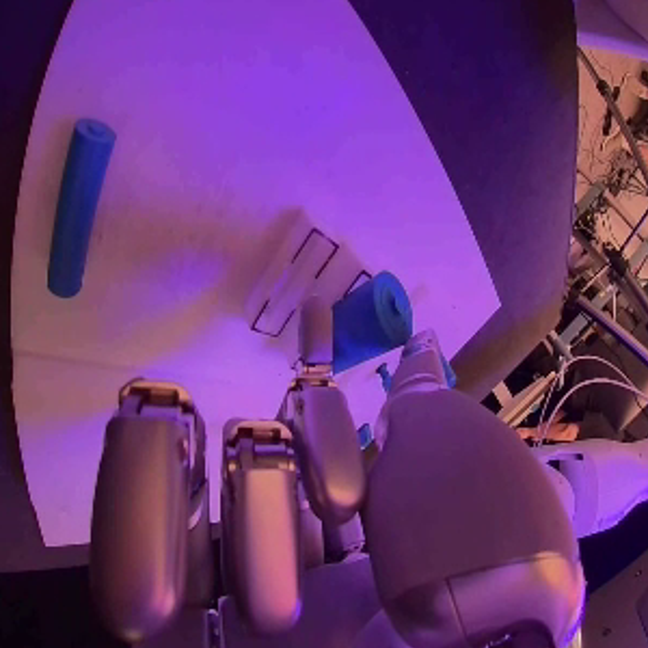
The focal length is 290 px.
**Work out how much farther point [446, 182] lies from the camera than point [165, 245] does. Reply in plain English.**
It's 48 millimeters farther away.

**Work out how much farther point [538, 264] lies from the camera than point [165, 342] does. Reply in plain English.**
It's 156 millimeters farther away.

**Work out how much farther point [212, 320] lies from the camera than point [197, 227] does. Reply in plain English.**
It's 34 millimeters farther away.

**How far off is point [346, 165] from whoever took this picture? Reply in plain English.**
Estimated at 134 millimeters.

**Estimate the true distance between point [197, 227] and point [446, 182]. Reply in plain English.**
~141 millimeters

